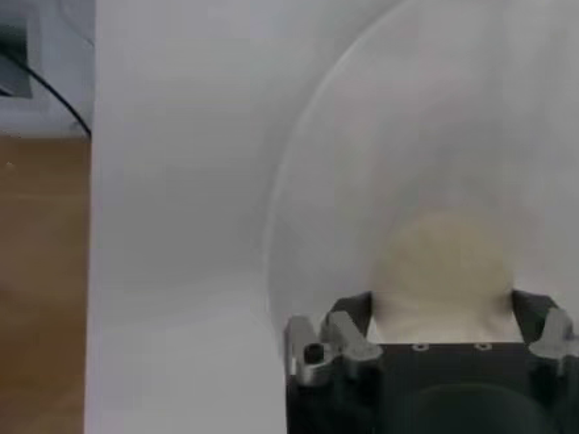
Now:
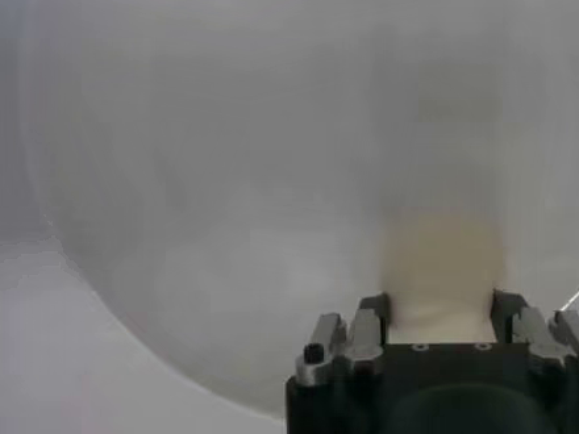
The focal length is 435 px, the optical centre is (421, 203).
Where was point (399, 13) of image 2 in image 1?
[570, 155]
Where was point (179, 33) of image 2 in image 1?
[387, 168]
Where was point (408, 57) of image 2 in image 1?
[574, 193]
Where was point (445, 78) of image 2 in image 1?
out of view
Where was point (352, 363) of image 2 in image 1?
on the gripper
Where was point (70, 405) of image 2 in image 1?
out of view
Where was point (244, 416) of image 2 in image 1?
out of view
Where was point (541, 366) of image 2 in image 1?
on the gripper
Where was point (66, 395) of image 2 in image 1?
out of view
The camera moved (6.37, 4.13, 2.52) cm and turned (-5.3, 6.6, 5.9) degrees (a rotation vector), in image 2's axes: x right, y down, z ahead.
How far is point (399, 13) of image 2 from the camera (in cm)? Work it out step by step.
In image 1: (570, 155)
Lens distortion: small
With the camera's turn undone = (570, 155) rotated by (5.3, -6.6, -5.9) degrees = (510, 104)
Shift in x = 510 - 399 = 111 px
Pixels from centre = 510 - 421 = 89 px
Depth = (focal length * move right - pixels from centre * move ahead) / shift = (435 * 6.37 - 89 * 2.52) / 111 = (2770.95 - 224.28) / 111 = 2546.67 / 111 = 22.9 cm
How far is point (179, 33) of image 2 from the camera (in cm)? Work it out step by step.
In image 1: (387, 168)
Lens distortion: small
With the camera's turn undone = (387, 168) rotated by (5.3, -6.6, -5.9) degrees = (330, 133)
Shift in x = 330 - 179 = 151 px
Pixels from centre = 330 - 421 = -91 px
Depth = (focal length * move right - pixels from centre * move ahead) / shift = (435 * 6.37 - (-91) * 2.52) / 151 = (2770.95 - (-229.32)) / 151 = 3000.27 / 151 = 19.9 cm
